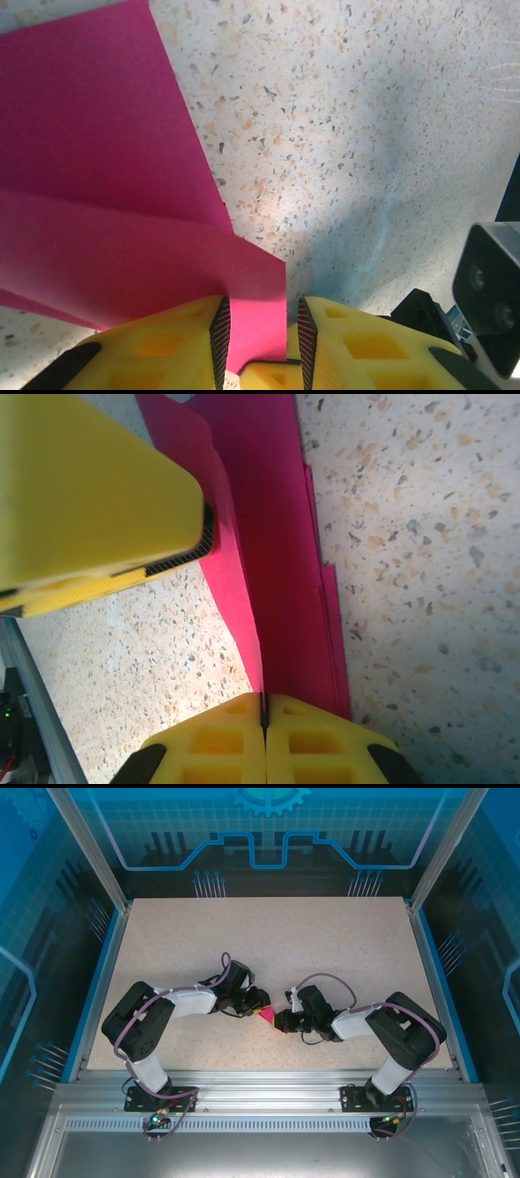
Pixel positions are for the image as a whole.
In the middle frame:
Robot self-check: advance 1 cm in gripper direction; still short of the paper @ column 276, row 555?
yes
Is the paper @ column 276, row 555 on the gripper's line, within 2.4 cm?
no
